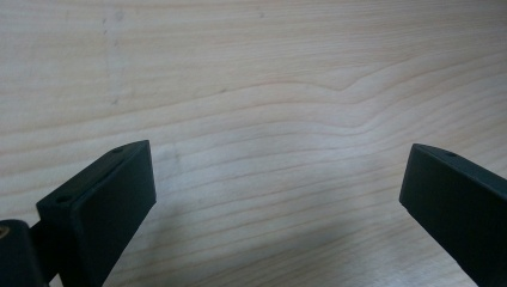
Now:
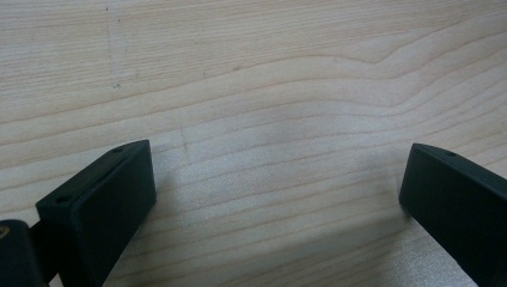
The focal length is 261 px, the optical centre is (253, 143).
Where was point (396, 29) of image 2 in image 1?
[358, 62]
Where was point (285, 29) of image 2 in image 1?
[265, 58]
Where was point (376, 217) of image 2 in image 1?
[338, 219]
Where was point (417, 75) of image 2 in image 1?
[374, 102]
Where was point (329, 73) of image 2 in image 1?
[302, 97]
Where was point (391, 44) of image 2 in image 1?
[354, 75]
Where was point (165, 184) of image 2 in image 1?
[159, 191]
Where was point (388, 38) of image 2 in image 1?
[351, 70]
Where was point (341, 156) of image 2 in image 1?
[311, 168]
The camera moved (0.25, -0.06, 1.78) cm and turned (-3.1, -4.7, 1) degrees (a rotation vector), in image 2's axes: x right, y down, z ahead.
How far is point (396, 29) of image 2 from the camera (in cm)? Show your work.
In image 1: (358, 62)
Lens distortion: small
Without the rotation = (358, 62) rotated by (3.1, 4.7, -1) degrees = (384, 41)
Shift in x = 384 - 396 = -12 px
Pixels from centre = 384 - 253 = 131 px
Depth = (focal length * move right - pixels from centre * move ahead) / shift = (261 * 0.25 - 131 * 1.78) / (-12) = (65.25 - 233.18) / (-12) = -167.93 / (-12) = 14.0 cm
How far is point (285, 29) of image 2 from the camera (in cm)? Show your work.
In image 1: (265, 58)
Lens distortion: small
Without the rotation = (265, 58) rotated by (3.1, 4.7, -1) degrees = (285, 41)
Shift in y = 41 - 29 = 12 px
Pixels from centre = 41 - 143 = -102 px
Depth = (focal length * move down - pixels from centre * move ahead) / shift = (261 * (-0.06) - (-102) * 1.78) / 12 = (-15.66 - (-181.56)) / 12 = 165.9 / 12 = 13.8 cm
